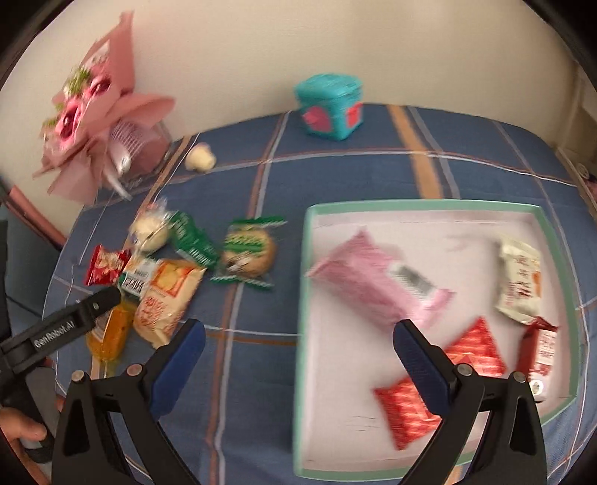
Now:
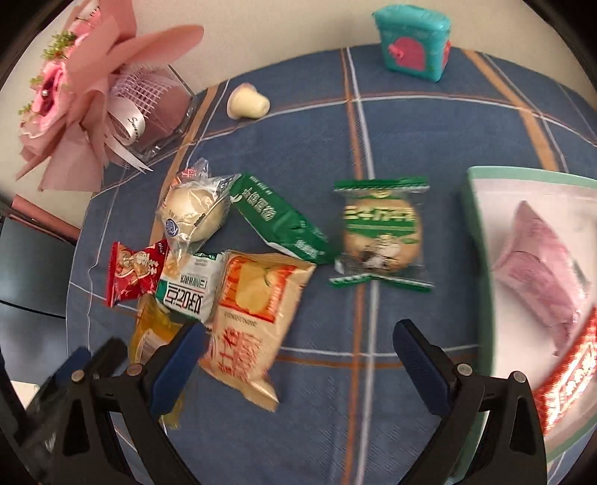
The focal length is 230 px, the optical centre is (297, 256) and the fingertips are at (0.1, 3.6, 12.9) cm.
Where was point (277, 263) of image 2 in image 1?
[183, 265]
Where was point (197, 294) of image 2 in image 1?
[141, 281]
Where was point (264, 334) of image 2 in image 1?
[168, 302]
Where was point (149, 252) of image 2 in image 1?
[119, 254]
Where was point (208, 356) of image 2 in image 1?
[136, 313]
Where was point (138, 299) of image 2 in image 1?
[106, 284]
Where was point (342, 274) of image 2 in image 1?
[219, 275]
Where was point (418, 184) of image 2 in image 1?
[279, 220]
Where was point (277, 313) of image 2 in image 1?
[178, 292]
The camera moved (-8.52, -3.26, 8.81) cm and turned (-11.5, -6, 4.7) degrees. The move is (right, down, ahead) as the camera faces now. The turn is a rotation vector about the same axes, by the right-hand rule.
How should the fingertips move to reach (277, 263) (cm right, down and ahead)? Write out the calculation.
Same point in image 1: (183, 265)
Lens distortion: too large to triangulate
Depth ≈ 14.5 cm
Right of the camera = (x - centre x) * depth / focal length = (277 - 297) * 14.5 / 230 = -1.3 cm
Down from the camera = (y - centre y) * depth / focal length = (263 - 256) * 14.5 / 230 = 0.4 cm
Offset = (right, down, depth) - fingertips = (-1.3, 0.4, 14.5) - (0.1, 3.6, 12.9) = (-1.4, -3.2, 1.6) cm
Would the fingertips close on that exact spot? no
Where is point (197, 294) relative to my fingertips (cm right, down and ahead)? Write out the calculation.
Same point in image 1: (141, 281)
Lens distortion: too large to triangulate
Depth ≈ 16.3 cm
Right of the camera ≈ -7.7 cm
Down from the camera ≈ 2.9 cm
Offset = (right, down, depth) - fingertips = (-7.7, 2.9, 16.3) - (0.1, 3.6, 12.9) = (-7.8, -0.7, 3.4) cm
Would the fingertips close on that exact spot? no
